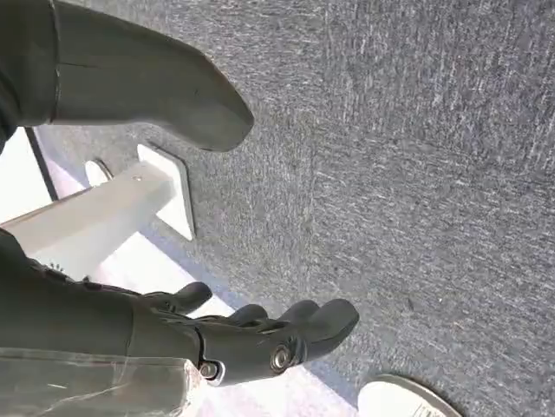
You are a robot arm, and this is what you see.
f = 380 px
Report the depth value at the surface at (462, 85). Use centimeters. Tell me briefly.
Answer:
49.4 cm, roughly.
The surface at (521, 376) and the surface at (462, 85): distance? Use centimeters. Tell me briefly.
Answer:
They're about 47.2 cm apart.
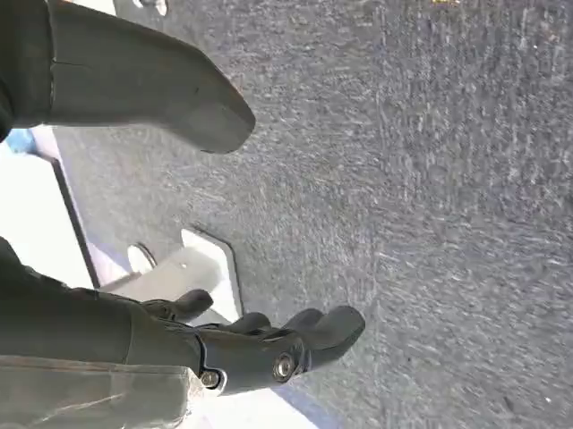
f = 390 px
Report the depth value at the surface at (178, 159). Use centimeters. Tell me briefly.
Answer:
102.1 cm, roughly.
The surface at (156, 195) and the surface at (64, 221): distance? Use centimeters. Tell me briefly.
Answer:
They're about 98.5 cm apart.
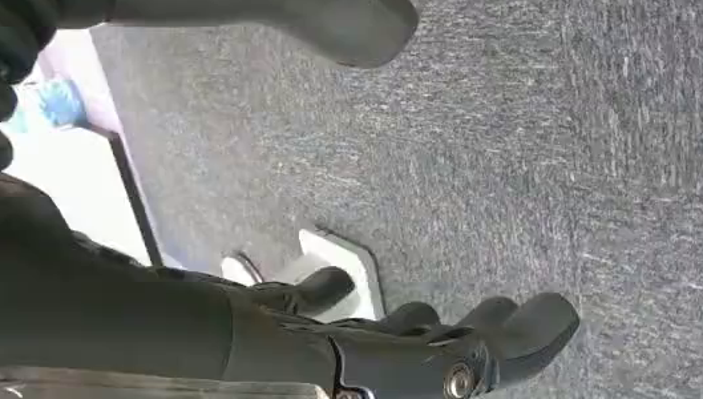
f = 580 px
Report the depth value at the surface at (275, 204). Use centimeters. Tell me briefly.
Answer:
124.8 cm, roughly.
The surface at (550, 241) and the surface at (275, 204): distance? Use centimeters. Tell me briefly.
Answer:
They're about 68.8 cm apart.
